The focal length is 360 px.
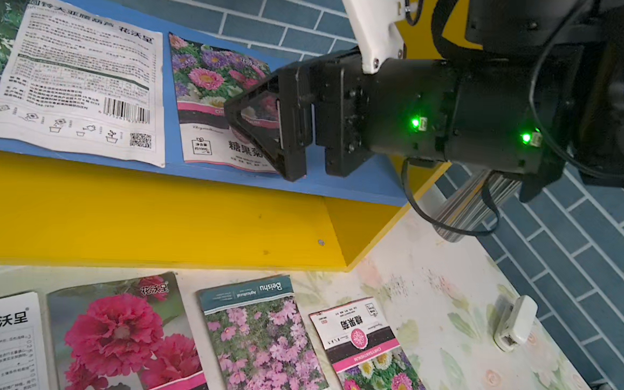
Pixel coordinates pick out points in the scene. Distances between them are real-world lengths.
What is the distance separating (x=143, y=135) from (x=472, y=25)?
22.8cm

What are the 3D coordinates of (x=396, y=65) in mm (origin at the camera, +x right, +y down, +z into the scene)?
(50, -71, 227)

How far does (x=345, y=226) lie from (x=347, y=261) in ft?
0.14

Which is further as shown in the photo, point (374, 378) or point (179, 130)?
point (374, 378)

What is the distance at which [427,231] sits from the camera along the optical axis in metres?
0.66

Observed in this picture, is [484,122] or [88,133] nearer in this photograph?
[484,122]

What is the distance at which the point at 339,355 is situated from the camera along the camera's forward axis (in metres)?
0.41

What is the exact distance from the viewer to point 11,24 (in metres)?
0.28

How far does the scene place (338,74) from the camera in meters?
0.21

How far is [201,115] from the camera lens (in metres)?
0.32

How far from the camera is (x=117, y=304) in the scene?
0.33 meters

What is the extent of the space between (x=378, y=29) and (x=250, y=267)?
0.28 metres

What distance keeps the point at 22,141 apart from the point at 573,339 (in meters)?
0.84

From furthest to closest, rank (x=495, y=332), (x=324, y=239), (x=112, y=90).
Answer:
(x=495, y=332) → (x=324, y=239) → (x=112, y=90)

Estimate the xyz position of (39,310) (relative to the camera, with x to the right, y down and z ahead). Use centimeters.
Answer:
(-23.3, 9.2, 29.2)

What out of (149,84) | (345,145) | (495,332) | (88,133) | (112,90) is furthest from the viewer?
(495,332)

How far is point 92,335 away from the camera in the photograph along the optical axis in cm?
30.0

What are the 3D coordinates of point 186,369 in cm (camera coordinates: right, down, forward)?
(-11.7, 15.2, 32.0)

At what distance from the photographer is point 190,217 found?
16.56 inches

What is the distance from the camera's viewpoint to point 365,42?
22.6 cm

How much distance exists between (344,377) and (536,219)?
51.2 cm

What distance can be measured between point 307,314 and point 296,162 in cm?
24.3

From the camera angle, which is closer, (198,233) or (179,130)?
(179,130)
